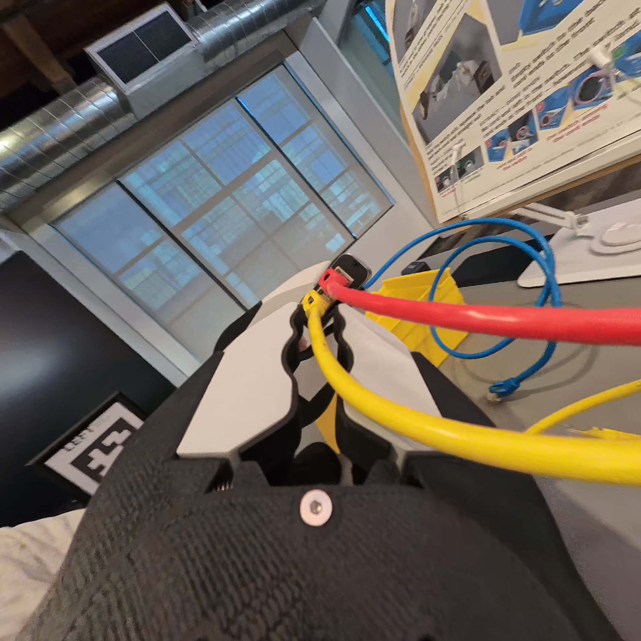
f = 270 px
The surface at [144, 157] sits 2.65 m from the camera.
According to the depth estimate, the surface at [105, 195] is 2.60 m from the camera.
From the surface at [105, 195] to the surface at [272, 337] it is 3.46 m.
